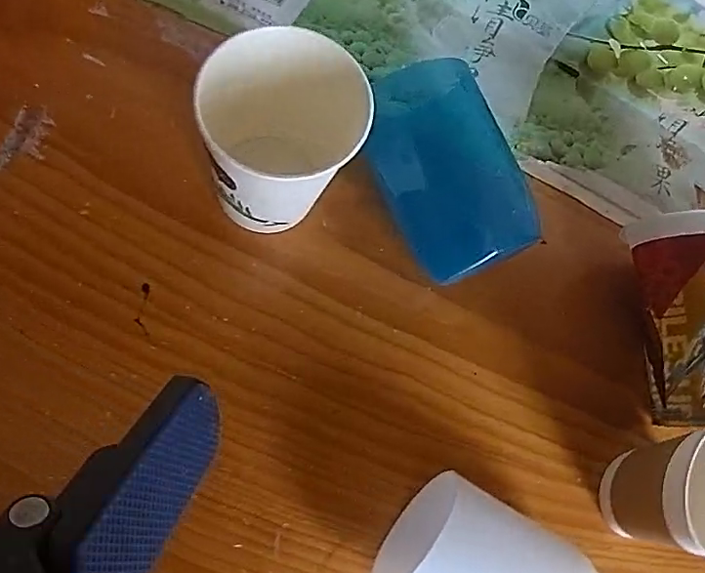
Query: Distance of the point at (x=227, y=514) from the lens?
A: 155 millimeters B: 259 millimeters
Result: B
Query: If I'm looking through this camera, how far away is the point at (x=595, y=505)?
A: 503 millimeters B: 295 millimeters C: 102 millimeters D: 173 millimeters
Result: B
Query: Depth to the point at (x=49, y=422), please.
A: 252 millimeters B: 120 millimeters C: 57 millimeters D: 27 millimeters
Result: A
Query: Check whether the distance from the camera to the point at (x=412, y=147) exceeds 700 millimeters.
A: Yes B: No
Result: B
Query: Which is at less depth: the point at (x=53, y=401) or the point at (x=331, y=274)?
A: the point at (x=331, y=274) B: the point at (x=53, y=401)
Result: B
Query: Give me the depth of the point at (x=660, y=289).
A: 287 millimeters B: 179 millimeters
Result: A
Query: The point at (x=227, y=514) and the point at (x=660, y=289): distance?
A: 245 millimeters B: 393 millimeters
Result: A
